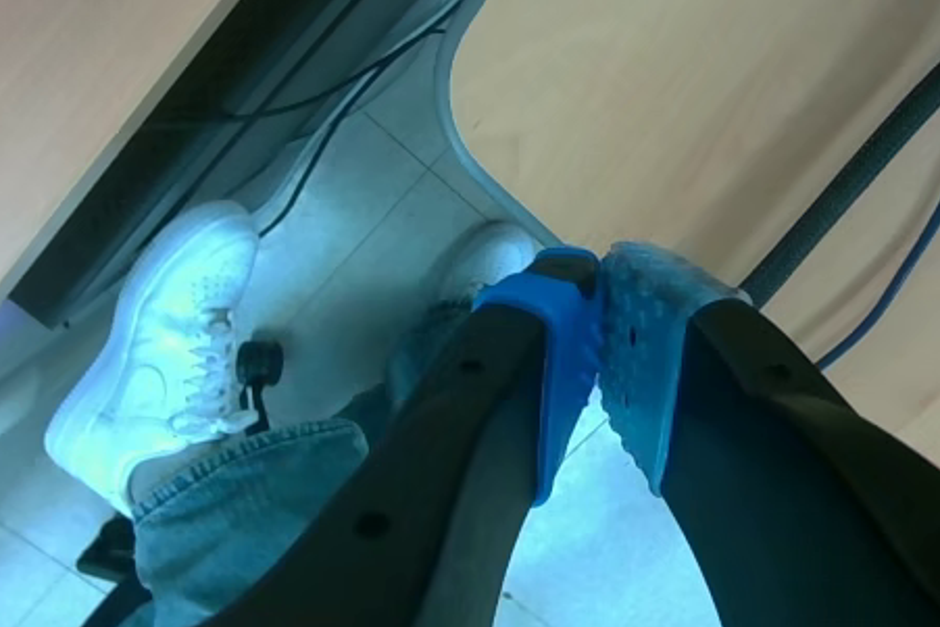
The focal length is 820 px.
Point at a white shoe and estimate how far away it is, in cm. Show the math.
Pixel: (159, 390)
Endpoints: (110, 500), (254, 230)
Size in the image = √((254 − 110)² + (500 − 230)²) = 306 px
Physical size ≈ 24.8 cm
Depth = focal length × physical size ÷ size in the image = 820 × 24.8 ÷ 306 = 66.5 cm
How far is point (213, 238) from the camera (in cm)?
65.7
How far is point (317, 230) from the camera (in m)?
1.196
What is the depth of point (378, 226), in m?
1.194
